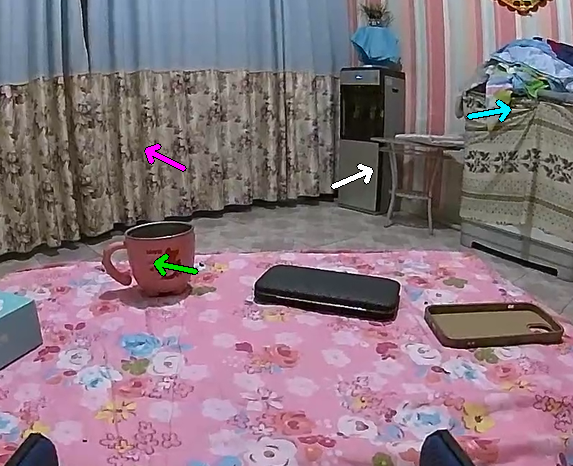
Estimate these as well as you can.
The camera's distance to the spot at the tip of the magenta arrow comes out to 8 feet.
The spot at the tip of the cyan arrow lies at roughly 7 feet from the camera.
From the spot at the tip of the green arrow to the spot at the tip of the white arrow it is 9 feet.
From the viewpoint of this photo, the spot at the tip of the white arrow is 10 feet away.
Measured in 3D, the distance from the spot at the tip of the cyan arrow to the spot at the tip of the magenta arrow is 6 feet.
